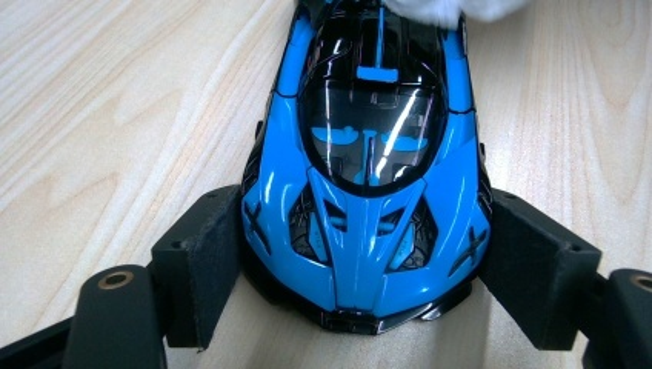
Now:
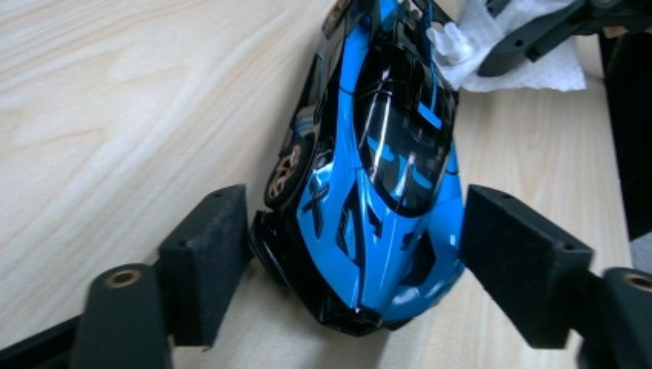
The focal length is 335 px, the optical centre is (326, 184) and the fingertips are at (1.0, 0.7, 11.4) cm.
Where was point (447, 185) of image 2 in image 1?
[457, 127]
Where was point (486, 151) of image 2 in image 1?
[544, 71]
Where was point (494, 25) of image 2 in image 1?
out of view
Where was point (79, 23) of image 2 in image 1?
[84, 81]
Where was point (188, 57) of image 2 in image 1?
[181, 79]
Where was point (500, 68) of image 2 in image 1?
out of view
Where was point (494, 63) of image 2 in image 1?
out of view
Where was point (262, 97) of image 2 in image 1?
[257, 94]
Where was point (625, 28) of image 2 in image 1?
out of view
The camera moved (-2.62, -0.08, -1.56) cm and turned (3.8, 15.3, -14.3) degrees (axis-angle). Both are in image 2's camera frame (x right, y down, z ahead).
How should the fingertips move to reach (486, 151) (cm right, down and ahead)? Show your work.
Match in image 1: (544, 71)
Lens distortion: small
Corrected for the turn = (544, 71) rotated by (-3.8, -15.3, 14.3) degrees = (447, 146)
Parallax in x = 447 − 486 = -39 px
Pixels from centre = 447 − 326 = 121 px
Depth = (focal length × move right − pixels from centre × move ahead) ÷ parallax = (335 × (-2.62) − 121 × (-1.56)) ÷ (-39) = (-877.7 − (-188.76)) ÷ (-39) = -688.94 ÷ (-39) = 17.7 cm
Right of the camera = (x − centre x) × depth ÷ focal length = (486 − 326) × 17.7 ÷ 335 = 8.5 cm
Down from the camera = (y − centre y) × depth ÷ focal length = (151 − 184) × 17.7 ÷ 335 = -1.7 cm
From the fingertips = (right, down, depth) − fingertips = (8.5, -1.7, 17.7) − (1.0, 0.7, 11.4) = (7.5, -2.4, 6.3) cm
Between the fingers? no
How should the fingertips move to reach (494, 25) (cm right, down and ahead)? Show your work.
Match in image 1: out of view, so can't triangulate
Depth ≈ 13.6 cm
Right of the camera = (x − centre x) × depth ÷ focal length = (494 − 326) × 13.6 ÷ 335 = 6.8 cm
Down from the camera = (y − centre y) × depth ÷ focal length = (25 − 184) × 13.6 ÷ 335 = -6.5 cm
From the fingertips = (right, down, depth) − fingertips = (6.8, -6.5, 13.6) − (1.0, 0.7, 11.4) = (5.8, -7.2, 2.2) cm
Between the fingers? no
